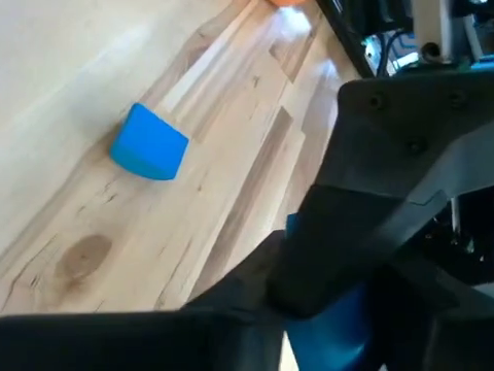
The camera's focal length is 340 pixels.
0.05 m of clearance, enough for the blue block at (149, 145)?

yes

